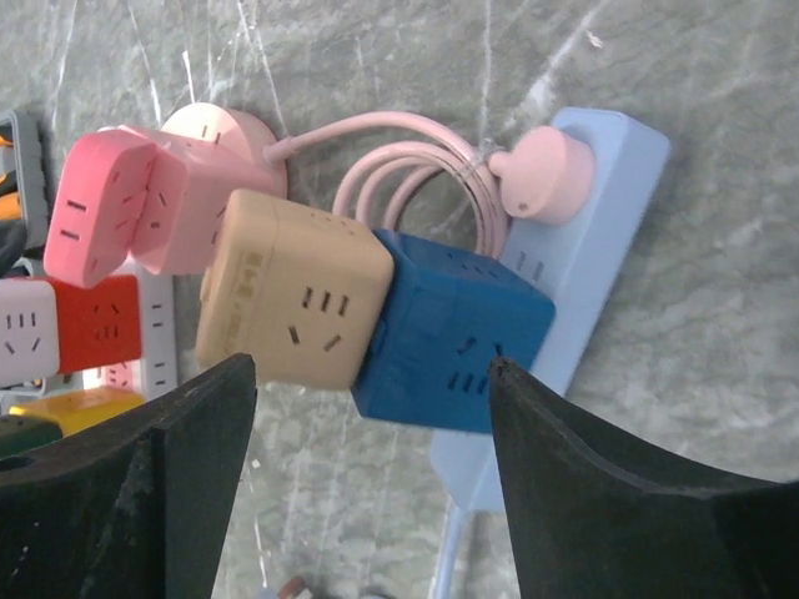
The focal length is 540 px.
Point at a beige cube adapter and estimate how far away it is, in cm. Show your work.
Pixel: (297, 280)
Edges: (267, 379), (318, 210)
Size in the image = √((318 - 267)² + (379 - 210)²) = 177 px
Real size ≈ 6.2 cm
Depth = focal length · real size / size in the image = 540 · 6.2 / 177 = 18.9 cm
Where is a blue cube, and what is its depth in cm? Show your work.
Pixel: (467, 315)
Edges: (442, 429), (467, 252)
Size in the image = √((467 - 442)² + (429 - 252)²) = 179 px
Real size ≈ 6.8 cm
Depth = focal length · real size / size in the image = 540 · 6.8 / 179 = 20.5 cm
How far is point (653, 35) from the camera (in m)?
0.221
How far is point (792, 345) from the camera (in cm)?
20.3
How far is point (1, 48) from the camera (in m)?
0.509
